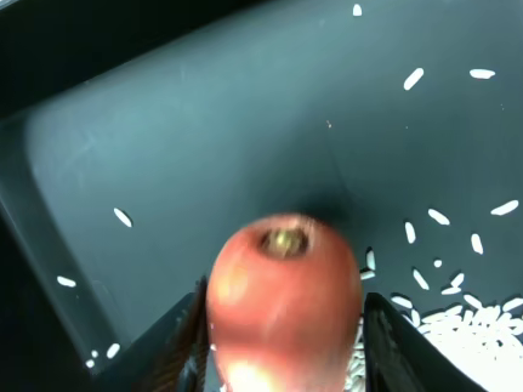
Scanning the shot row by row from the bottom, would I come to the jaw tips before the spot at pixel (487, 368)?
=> No.
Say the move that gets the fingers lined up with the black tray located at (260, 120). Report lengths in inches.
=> Left: 0.3 inches, then up: 1.4 inches.
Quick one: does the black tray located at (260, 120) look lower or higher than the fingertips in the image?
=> Higher.
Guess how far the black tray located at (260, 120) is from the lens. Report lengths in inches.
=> 4.5 inches.
